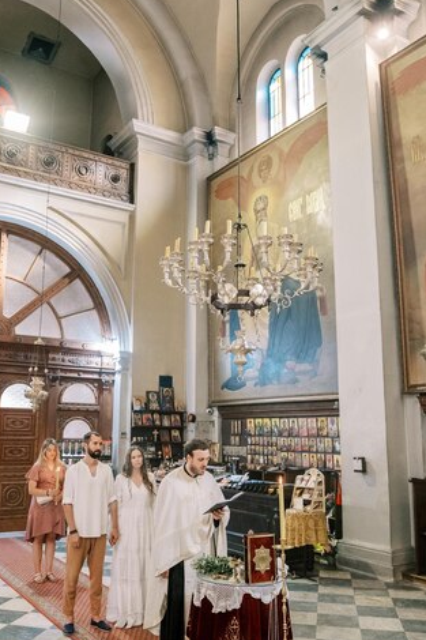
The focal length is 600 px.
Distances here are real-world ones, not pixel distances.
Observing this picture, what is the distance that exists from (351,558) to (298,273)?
12.5 ft

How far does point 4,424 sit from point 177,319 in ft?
12.8

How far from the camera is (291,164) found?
10364 millimetres

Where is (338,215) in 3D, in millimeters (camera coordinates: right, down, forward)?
(1793, -1495, 8692)

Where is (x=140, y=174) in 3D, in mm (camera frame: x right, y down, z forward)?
(-1503, -3010, 12391)

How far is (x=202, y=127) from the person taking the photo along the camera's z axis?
42.0 feet

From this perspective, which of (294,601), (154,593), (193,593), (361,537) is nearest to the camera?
(193,593)

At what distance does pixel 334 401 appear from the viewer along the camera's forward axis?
9.16 meters

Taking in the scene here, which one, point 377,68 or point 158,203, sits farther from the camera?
point 158,203

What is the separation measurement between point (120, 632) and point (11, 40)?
13020mm

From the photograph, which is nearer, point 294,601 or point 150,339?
point 294,601

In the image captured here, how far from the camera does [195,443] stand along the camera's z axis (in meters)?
4.32

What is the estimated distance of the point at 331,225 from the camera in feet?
30.8

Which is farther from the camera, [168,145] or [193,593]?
[168,145]

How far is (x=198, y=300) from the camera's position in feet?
25.2

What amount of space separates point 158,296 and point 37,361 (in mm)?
2702

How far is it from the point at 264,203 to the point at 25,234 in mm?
4551

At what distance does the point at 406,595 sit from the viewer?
6.58 m

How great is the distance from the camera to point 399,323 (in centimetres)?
801

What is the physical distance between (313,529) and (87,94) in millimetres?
11891

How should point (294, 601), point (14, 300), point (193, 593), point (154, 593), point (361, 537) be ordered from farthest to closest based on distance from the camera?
point (14, 300)
point (361, 537)
point (294, 601)
point (154, 593)
point (193, 593)

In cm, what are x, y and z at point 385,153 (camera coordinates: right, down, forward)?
(240, -232, 845)

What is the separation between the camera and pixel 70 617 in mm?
5067
